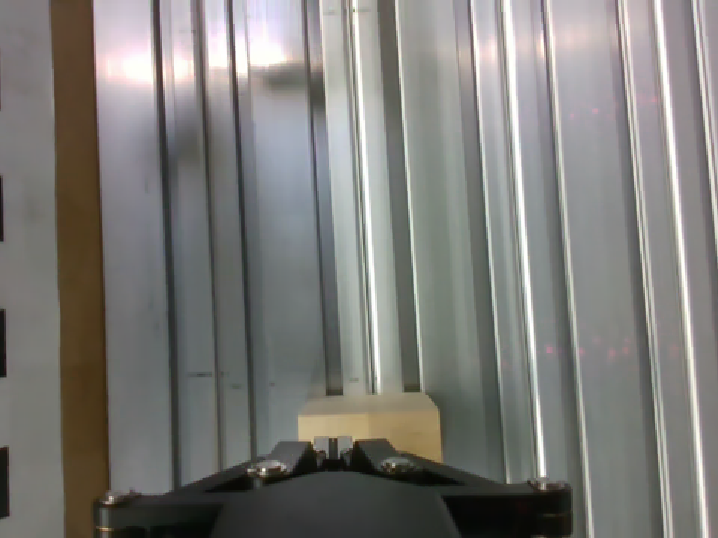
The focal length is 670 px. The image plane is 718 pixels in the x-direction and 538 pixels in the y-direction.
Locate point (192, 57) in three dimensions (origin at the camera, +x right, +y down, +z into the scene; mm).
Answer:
(-88, -112, 355)

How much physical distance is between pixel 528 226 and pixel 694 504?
6.34 inches

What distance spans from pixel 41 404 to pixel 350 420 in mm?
142

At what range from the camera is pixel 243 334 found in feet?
1.14

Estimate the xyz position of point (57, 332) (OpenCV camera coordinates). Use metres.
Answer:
(-0.142, 0.030, 0.317)

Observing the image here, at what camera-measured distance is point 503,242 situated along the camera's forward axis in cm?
35.1

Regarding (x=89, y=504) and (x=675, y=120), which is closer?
(x=89, y=504)

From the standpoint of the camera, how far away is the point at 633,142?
13.93 inches

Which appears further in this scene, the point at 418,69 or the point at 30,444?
the point at 418,69

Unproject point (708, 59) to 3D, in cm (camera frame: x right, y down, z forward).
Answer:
(18.2, -10.9, 35.6)

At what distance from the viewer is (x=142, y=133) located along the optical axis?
35.1cm

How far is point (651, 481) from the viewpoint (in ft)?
1.13

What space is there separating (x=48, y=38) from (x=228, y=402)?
0.20 meters

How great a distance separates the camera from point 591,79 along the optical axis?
35.6 centimetres

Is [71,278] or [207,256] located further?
[207,256]

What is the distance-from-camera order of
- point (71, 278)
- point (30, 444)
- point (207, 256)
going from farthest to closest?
point (207, 256) > point (71, 278) > point (30, 444)

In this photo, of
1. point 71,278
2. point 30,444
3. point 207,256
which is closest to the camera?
point 30,444

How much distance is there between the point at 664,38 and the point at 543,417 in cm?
20.7

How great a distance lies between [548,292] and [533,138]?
3.17 inches

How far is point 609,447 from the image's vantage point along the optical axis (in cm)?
34.5

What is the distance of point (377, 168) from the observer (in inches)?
13.89

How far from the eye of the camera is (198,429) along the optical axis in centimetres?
34.5

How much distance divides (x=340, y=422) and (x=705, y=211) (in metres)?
0.22
